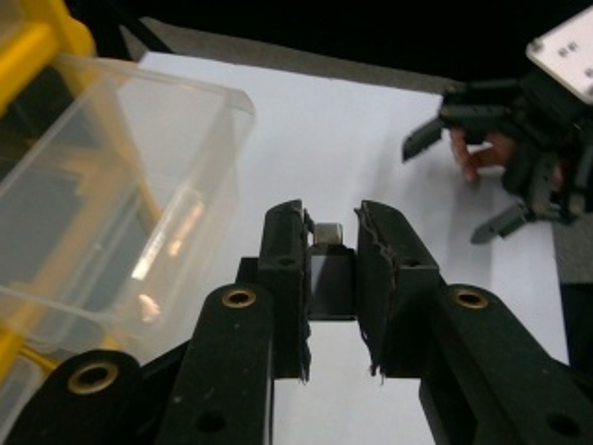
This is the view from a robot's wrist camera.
Tell me the distance between the small grey block at (327, 234) and pixel (390, 62).
1.609 meters.
Pixel (390, 62) is less than 0.7 meters from camera, true?
No.
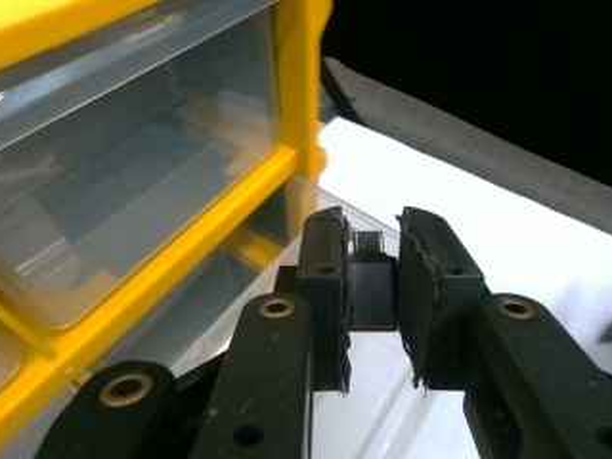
Tell me the distance between pixel (90, 305) and the small black block at (371, 291).
0.095 meters.
The small black block at (371, 291) is less than 0.06 meters from camera, true?
No.
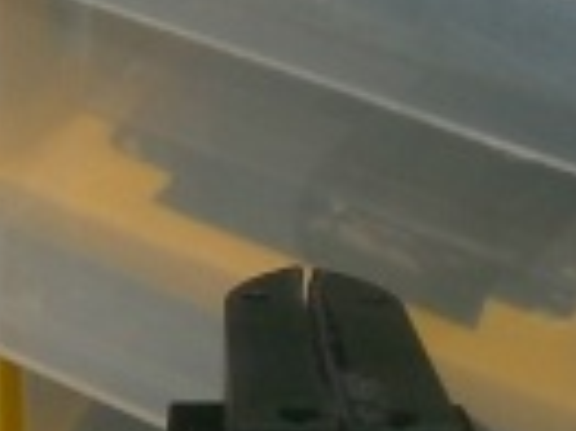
Tell me the distance between pixel (10, 402) and pixel (76, 424).
0.017 meters.
Pixel (266, 398) is less than 0.2 meters from camera, true?
Yes.
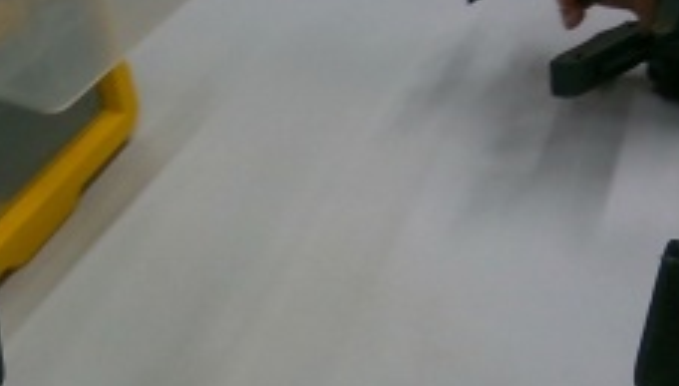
Tell me the distance between pixel (300, 258) and pixel (327, 94).
0.148 meters.
Pixel (61, 363) is less than 0.7 meters from camera, true?
Yes.
